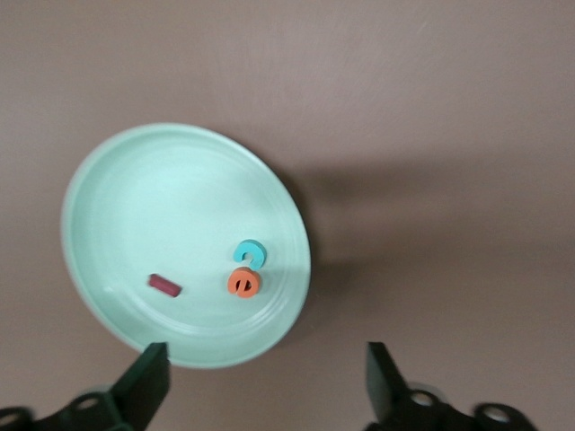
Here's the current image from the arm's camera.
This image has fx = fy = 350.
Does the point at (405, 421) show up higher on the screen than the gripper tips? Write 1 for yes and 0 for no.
0
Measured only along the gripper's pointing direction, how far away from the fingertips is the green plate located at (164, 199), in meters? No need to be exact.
0.12 m
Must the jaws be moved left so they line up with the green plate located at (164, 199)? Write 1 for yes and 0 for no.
1
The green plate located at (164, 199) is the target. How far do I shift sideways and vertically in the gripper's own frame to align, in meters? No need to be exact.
left: 0.09 m and up: 0.07 m
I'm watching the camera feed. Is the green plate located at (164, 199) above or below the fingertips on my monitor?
above
